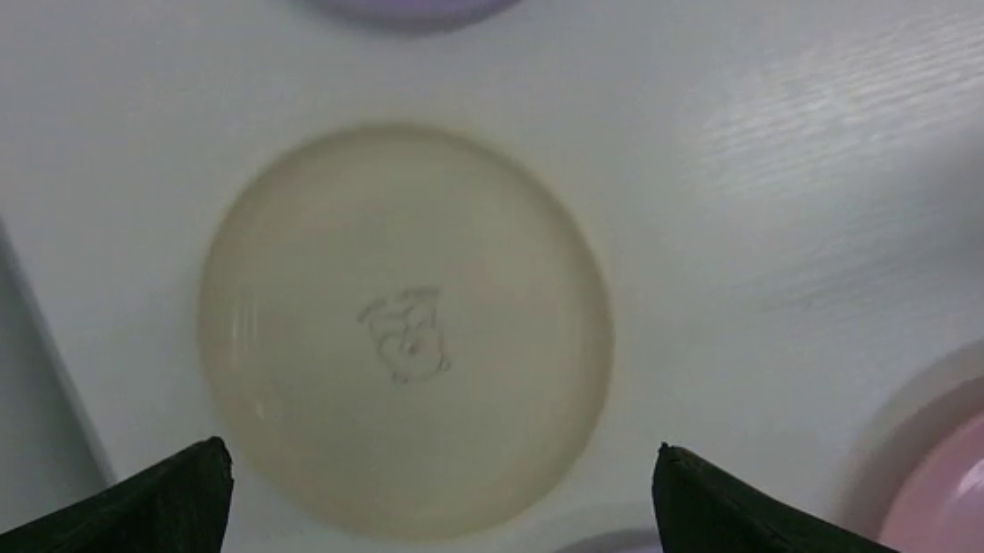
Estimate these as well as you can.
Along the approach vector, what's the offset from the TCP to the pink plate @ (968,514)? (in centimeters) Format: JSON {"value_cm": 7.3}
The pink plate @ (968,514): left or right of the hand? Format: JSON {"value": "right"}
